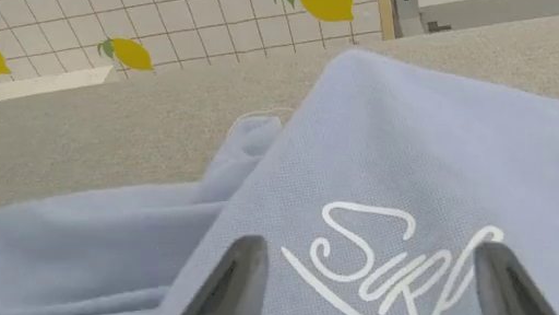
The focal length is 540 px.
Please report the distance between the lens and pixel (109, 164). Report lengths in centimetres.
It's roughly 31.1 centimetres from the lens.
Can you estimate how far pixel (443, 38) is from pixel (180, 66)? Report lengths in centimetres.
66.0 centimetres
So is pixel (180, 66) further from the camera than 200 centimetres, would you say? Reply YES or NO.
NO.
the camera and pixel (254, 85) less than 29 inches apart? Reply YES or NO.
YES.
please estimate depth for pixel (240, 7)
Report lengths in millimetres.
Approximately 884 millimetres.
